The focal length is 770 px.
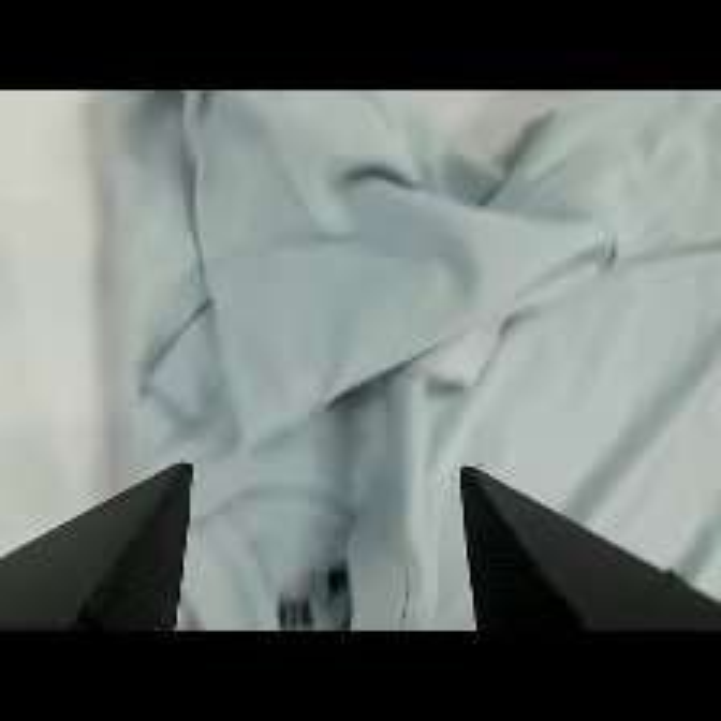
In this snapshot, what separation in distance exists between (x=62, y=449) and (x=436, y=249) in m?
0.156

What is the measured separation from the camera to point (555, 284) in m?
0.335

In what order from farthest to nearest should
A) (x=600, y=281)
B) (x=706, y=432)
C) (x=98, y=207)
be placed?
(x=706, y=432) > (x=600, y=281) > (x=98, y=207)

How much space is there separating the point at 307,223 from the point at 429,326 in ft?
0.223

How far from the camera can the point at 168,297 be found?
26.2cm

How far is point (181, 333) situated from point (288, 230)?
52 millimetres

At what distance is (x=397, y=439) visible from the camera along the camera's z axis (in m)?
0.321

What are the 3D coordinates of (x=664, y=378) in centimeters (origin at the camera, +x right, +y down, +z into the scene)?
(16.3, 0.2, 38.2)

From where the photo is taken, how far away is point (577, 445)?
14.63 inches

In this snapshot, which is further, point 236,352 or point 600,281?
point 600,281

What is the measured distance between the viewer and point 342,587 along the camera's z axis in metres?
0.337

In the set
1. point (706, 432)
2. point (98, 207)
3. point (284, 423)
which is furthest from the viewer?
point (706, 432)

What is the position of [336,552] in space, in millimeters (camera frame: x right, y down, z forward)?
(0, 76, 329)

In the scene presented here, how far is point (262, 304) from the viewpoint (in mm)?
277

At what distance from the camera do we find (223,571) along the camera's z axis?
0.308 metres

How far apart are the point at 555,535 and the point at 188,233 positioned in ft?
0.636

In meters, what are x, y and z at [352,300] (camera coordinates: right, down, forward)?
(0.006, -0.027, 0.293)

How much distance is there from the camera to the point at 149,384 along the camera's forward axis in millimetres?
269

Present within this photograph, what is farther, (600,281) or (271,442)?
(600,281)

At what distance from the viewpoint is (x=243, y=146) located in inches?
10.10

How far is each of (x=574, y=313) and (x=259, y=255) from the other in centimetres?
15.6

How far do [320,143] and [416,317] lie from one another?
7.9 cm
